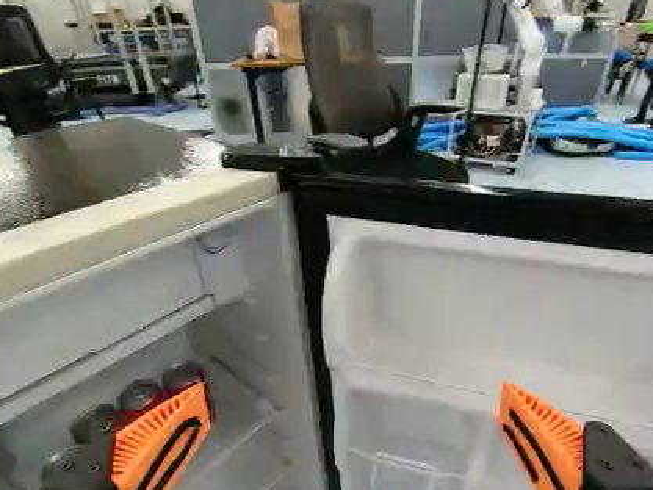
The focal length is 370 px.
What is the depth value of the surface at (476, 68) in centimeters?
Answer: 271.2
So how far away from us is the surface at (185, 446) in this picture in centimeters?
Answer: 15.4
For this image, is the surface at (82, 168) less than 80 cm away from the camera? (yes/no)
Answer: yes
